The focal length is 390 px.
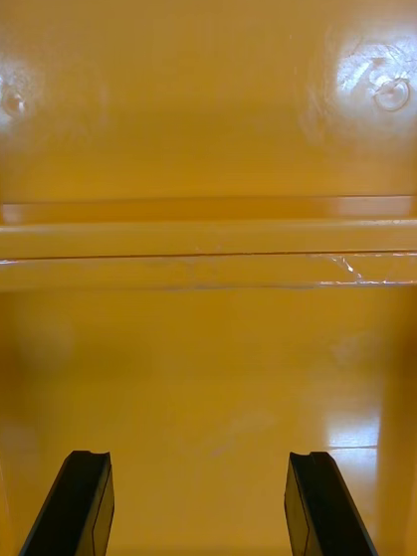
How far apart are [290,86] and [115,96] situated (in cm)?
9.7

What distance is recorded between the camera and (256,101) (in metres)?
0.217

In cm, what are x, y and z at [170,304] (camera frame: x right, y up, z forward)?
(-2.4, -1.7, 24.9)

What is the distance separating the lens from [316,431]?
277mm

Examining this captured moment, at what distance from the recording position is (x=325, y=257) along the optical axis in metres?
0.176

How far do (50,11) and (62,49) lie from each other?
19 millimetres

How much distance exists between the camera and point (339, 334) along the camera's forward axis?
0.257 meters

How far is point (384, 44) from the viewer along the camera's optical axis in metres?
0.211

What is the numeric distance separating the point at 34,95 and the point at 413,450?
0.339 m

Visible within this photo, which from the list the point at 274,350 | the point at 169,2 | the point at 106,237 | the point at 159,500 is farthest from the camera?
the point at 159,500

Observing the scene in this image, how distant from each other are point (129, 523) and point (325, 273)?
0.250 m

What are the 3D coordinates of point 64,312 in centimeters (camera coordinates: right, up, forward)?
(-9.2, -2.2, 24.9)

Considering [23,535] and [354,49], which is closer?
[354,49]

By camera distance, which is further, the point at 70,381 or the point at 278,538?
the point at 278,538

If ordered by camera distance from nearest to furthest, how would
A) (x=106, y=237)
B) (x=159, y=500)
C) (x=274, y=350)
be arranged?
1. (x=106, y=237)
2. (x=274, y=350)
3. (x=159, y=500)

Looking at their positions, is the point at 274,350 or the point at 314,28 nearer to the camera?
the point at 314,28

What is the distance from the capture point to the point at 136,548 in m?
0.303

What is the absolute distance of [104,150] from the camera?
0.223 m

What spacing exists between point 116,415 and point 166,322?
7.8 cm

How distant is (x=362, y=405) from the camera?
0.272 meters

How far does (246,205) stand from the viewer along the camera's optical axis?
0.689ft

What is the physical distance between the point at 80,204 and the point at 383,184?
0.178m

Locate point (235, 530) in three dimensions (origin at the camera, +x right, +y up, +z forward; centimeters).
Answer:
(2.0, -19.3, 30.0)
